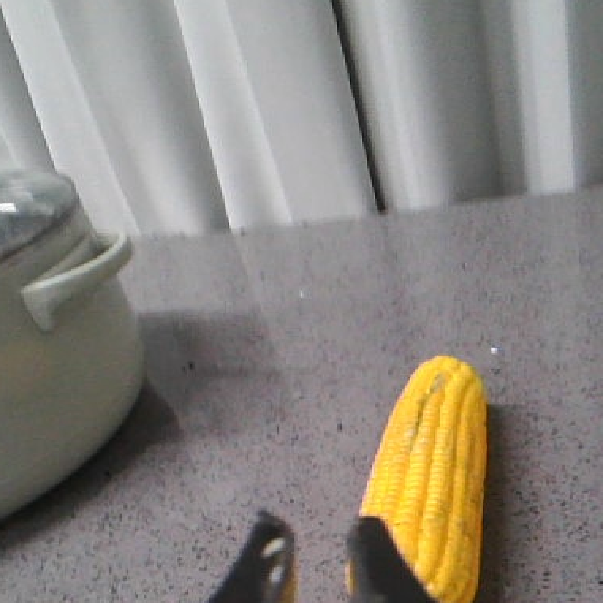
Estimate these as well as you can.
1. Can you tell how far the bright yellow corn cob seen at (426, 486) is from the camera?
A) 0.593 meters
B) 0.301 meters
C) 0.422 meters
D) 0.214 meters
B
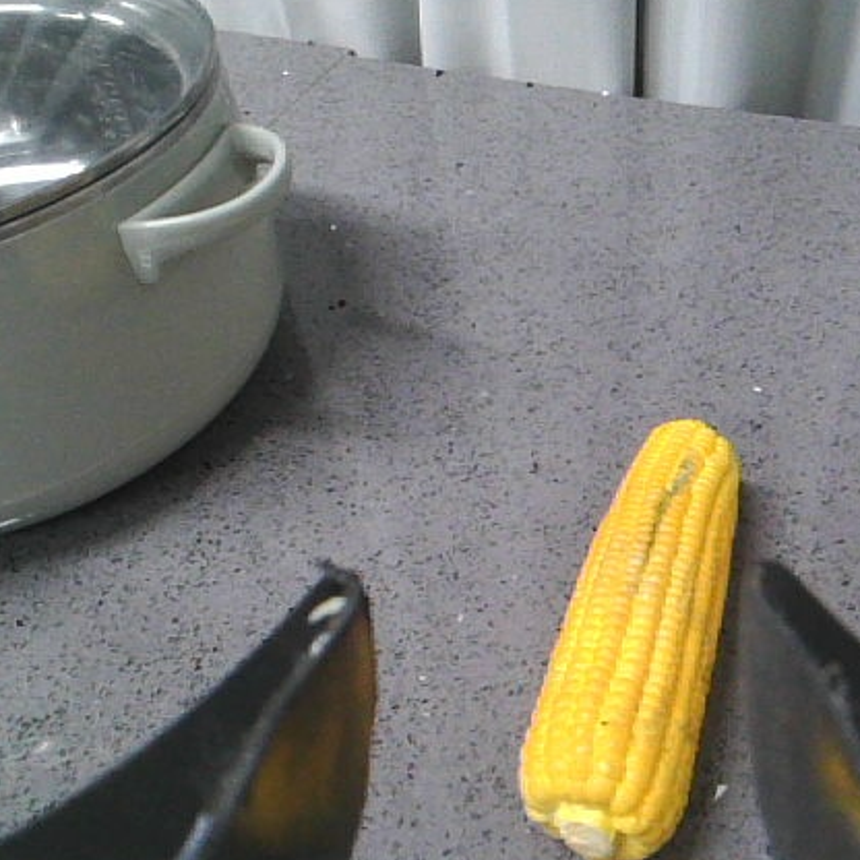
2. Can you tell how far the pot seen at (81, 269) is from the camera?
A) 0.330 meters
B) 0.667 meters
A
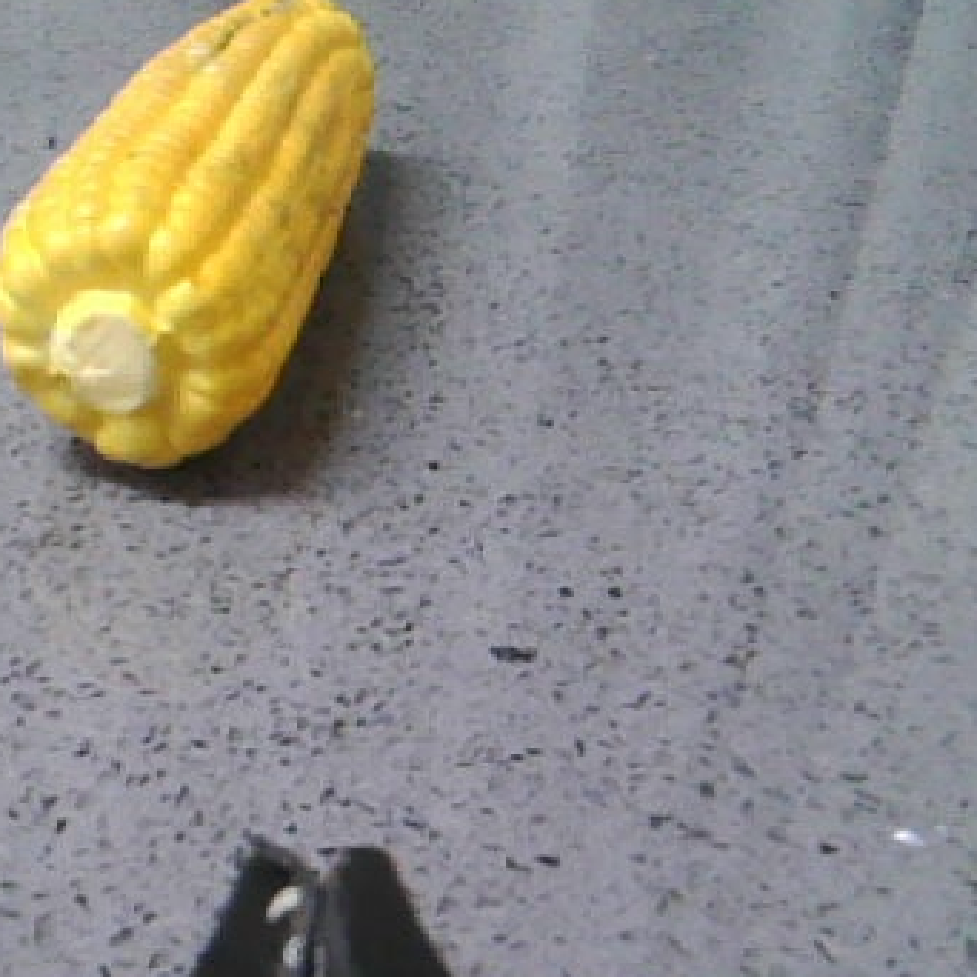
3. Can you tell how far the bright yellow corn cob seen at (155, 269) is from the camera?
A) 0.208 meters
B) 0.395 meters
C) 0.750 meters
A
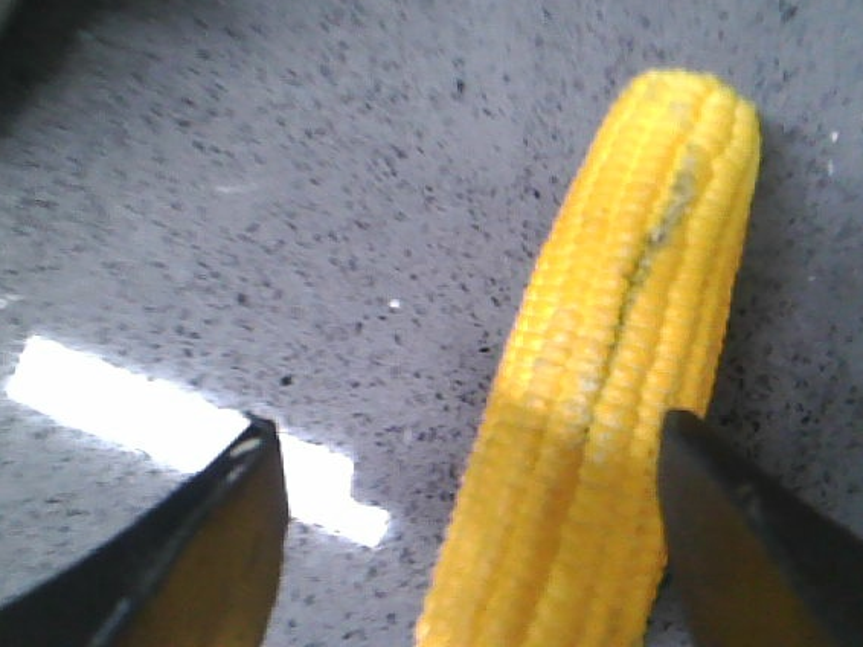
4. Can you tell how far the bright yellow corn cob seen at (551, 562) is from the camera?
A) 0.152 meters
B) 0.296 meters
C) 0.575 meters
A
